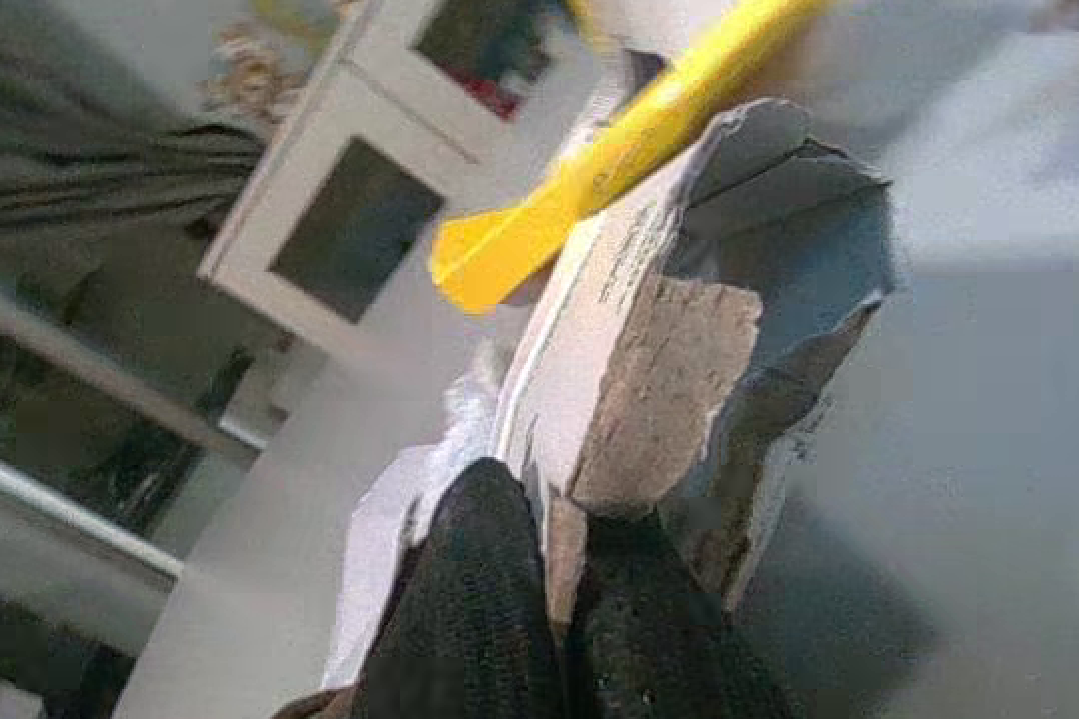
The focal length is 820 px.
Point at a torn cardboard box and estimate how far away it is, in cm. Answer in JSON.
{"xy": [701, 311], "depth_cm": 6.7}
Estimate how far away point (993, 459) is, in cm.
10.3
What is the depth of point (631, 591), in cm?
6.6
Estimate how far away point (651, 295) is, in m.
0.068
